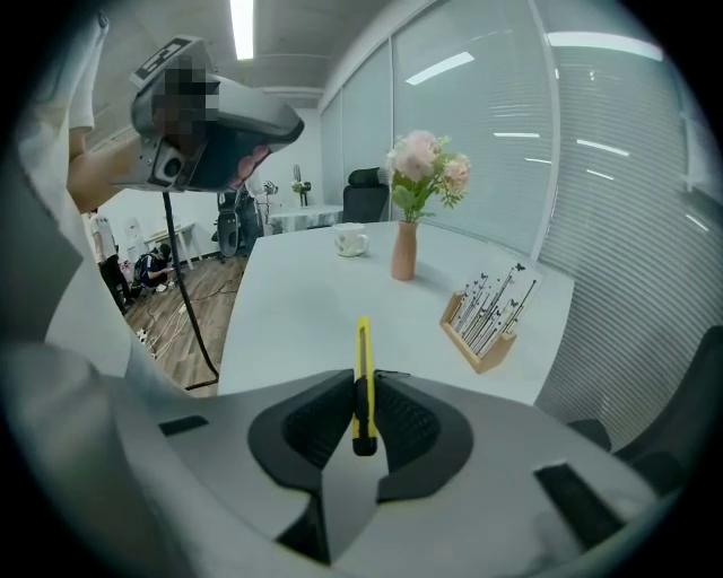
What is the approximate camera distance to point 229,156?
0.108m

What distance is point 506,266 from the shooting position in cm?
16.7

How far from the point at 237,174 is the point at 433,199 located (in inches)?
43.78

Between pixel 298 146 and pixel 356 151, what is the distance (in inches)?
68.95

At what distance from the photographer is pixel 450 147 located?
0.732 meters

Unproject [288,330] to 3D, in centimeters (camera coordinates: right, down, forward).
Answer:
(-11.6, 7.3, 25.6)

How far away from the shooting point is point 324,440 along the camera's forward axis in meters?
0.068

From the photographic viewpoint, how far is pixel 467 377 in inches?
7.03

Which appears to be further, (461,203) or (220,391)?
(461,203)

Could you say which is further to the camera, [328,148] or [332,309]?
[328,148]

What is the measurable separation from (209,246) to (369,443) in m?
4.075

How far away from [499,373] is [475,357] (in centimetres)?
4.5

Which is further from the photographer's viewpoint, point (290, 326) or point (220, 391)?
point (290, 326)

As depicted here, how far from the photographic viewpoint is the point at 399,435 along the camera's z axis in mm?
68

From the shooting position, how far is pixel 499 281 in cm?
17.5

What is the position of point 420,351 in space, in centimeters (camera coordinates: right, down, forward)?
(8.3, 9.3, 22.0)

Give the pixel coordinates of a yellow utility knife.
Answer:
(363, 371)

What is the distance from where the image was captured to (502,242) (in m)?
0.656
